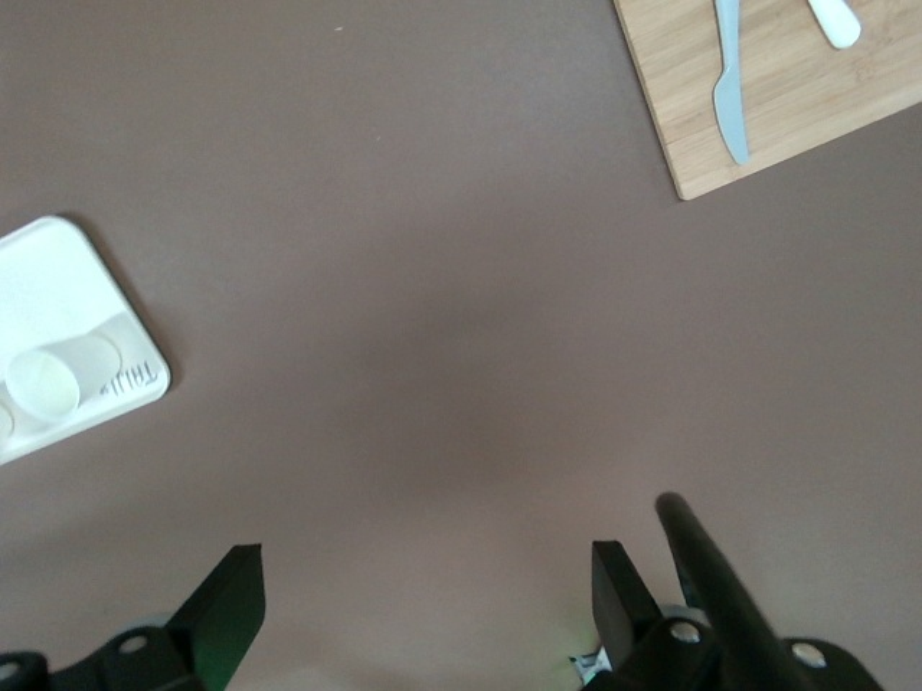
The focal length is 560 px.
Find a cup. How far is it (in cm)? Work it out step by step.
Position in the image: (52, 377)
Edges: (54, 343), (76, 409)
Apparent span = sqrt((76 - 54)^2 + (409 - 343)^2) = 70 px
Physical span: about 6.9 cm
Depth = focal length * physical span / apparent span = 560 * 6.9 / 70 = 55.2 cm
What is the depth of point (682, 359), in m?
0.58
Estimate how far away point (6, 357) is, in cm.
63.9
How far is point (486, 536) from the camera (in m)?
0.67
